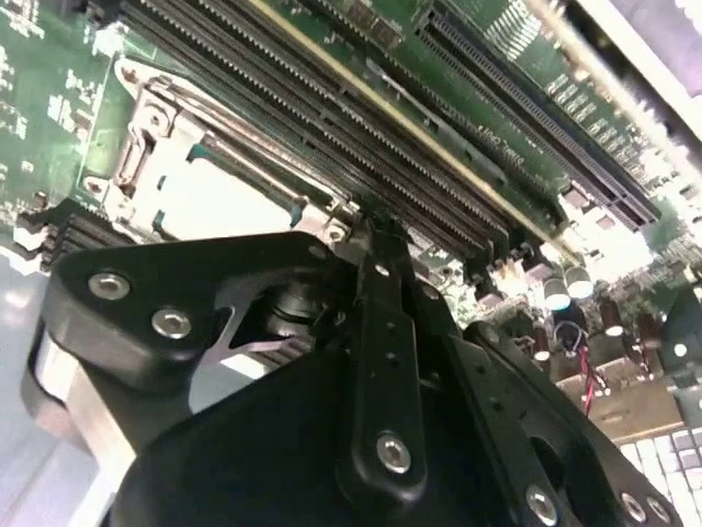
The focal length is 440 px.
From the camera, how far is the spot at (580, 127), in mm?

120

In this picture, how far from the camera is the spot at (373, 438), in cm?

6.3

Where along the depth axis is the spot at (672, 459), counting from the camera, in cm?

14.7

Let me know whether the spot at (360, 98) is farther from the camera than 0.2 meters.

No.

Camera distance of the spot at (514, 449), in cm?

7.2

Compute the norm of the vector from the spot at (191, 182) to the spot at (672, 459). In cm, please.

18.9

